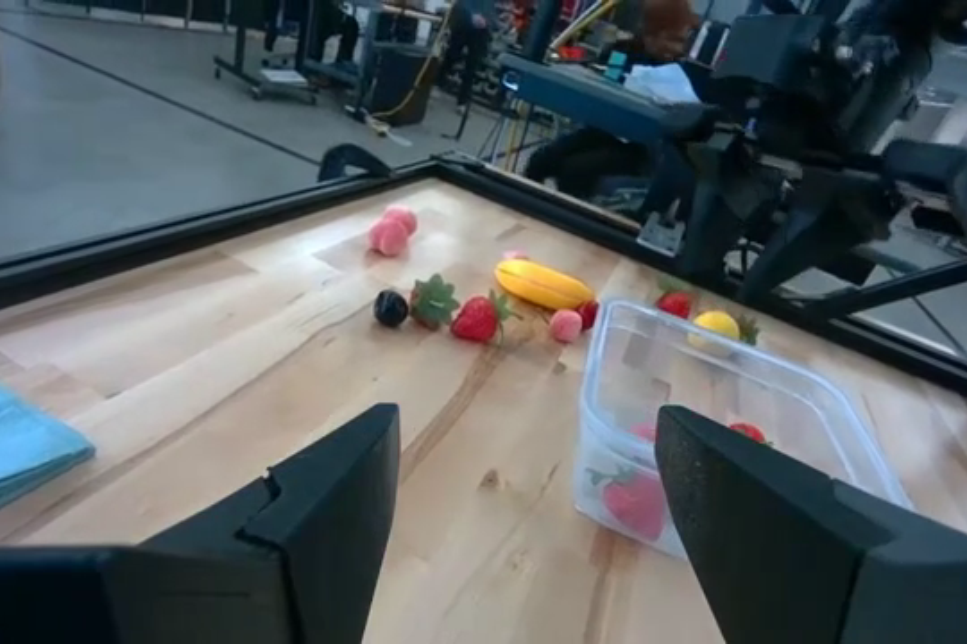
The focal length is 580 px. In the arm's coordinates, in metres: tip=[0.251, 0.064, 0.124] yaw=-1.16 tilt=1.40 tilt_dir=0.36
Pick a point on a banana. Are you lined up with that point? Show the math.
Banana: pixel (539, 283)
Going straight down, the gripper lands: below the picture
Offset right in the picture ≈ 0.089 m
Offset up in the picture ≈ 0.404 m
Picture right, in the arm's axes = (cos(yaw), sin(yaw)) = (cos(-1.16), sin(-1.16)) = (0.399, -0.917)
Picture up, in the arm's axes = (-sin(yaw), cos(yaw)) = (0.917, 0.399)
Move = offset right × picture right + offset up × picture up = 0.089 × (0.399, -0.917) + 0.404 × (0.917, 0.399) = (0.406, 0.080) m
Target = tip + move = (0.251, 0.064) + (0.406, 0.080) = (0.657, 0.144) m
Length of the move = √(0.406² + 0.080²) = 0.414 m
Lined up (within 0.02 m)? 0.414 ≥ 0.02, so no
